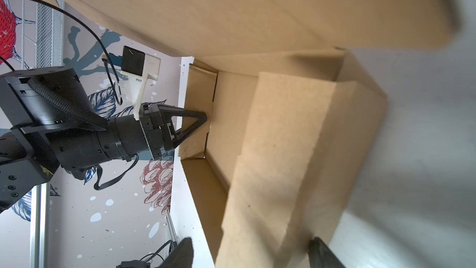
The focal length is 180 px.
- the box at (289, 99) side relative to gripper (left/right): right
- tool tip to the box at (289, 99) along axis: 0.022 metres
